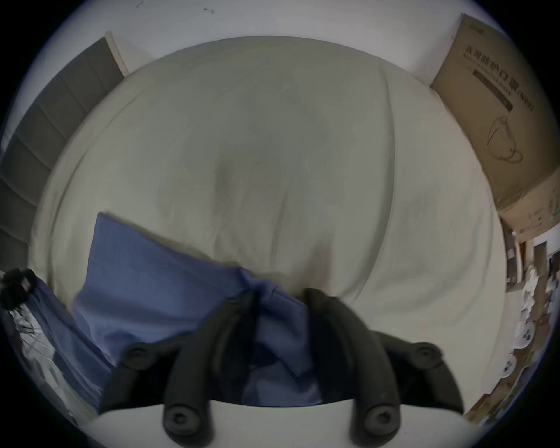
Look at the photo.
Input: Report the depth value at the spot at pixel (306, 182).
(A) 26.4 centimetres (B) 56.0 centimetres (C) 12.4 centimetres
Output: C
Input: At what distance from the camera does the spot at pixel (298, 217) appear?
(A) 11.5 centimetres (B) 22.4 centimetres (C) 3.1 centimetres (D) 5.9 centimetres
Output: A
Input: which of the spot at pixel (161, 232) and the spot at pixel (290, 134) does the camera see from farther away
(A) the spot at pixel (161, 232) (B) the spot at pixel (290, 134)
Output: B
